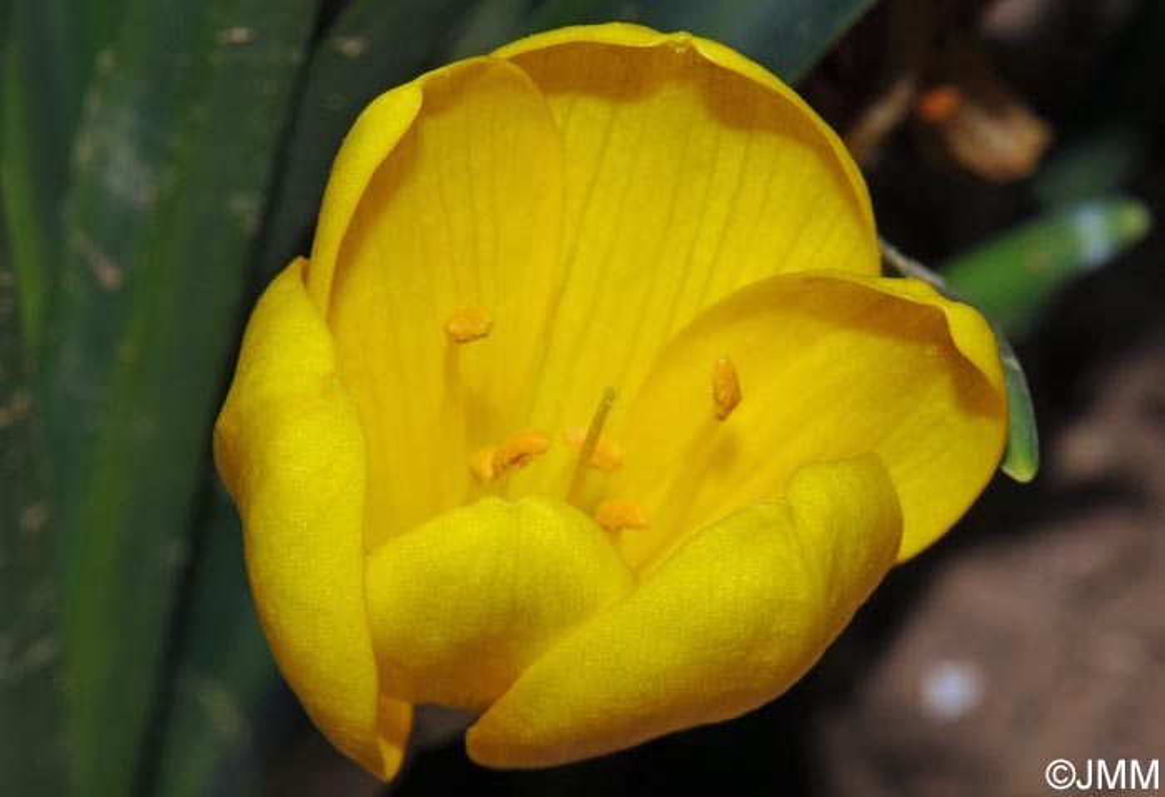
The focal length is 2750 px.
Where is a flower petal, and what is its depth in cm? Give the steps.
Pixel: (305, 521)
Edges: (270, 287), (370, 771)
Apparent size = sqrt((370 - 270)^2 + (771 - 287)^2) = 494 px
Real size ≈ 2.6 cm
Distance from the camera = focal length * real size / apparent size = 2750 * 2.6 / 494 = 14.5 cm
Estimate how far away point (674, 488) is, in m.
0.17
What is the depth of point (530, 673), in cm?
14.8
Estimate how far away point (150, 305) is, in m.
0.17
